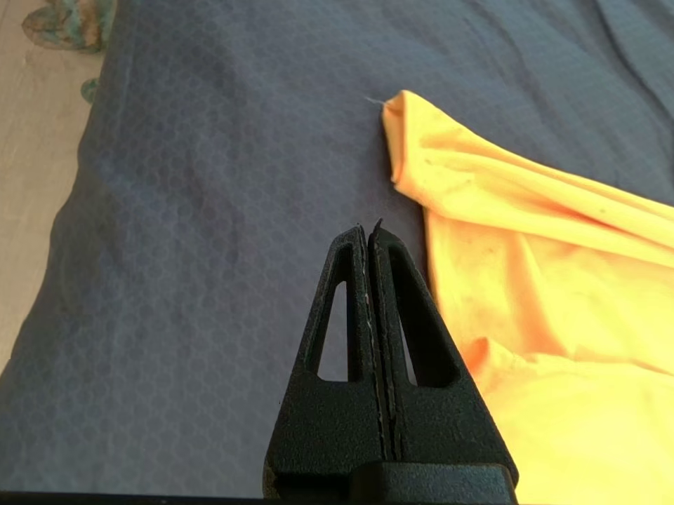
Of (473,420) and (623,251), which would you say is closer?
(473,420)

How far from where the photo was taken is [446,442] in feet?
0.243

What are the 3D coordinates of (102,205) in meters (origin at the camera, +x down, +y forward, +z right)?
(-0.022, 0.209, -0.109)

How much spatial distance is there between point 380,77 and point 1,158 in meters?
0.703

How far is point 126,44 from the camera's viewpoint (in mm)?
234

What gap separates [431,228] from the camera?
24.1 cm

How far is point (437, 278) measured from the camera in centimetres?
23.6

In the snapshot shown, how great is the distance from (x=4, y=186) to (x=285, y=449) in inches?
31.82

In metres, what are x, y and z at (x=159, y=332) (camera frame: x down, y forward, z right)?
(0.035, 0.194, -0.077)

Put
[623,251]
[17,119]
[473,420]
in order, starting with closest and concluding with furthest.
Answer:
[473,420], [623,251], [17,119]

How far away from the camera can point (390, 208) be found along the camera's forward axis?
0.241 metres

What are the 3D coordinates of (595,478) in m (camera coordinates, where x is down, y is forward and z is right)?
(0.130, 0.262, 0.149)

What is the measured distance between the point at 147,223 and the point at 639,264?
30.6cm

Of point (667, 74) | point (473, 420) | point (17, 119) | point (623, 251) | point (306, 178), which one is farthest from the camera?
point (17, 119)

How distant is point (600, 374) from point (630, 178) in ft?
0.488

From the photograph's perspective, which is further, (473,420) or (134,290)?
(134,290)

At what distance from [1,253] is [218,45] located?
0.637m

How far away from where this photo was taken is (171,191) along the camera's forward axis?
20.9 cm

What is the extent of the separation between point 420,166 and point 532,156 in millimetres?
93

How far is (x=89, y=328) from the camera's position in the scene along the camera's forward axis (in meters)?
0.192

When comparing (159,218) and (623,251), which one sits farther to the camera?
(623,251)

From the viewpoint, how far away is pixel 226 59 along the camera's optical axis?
0.227 m

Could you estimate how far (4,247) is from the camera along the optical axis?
67.2cm
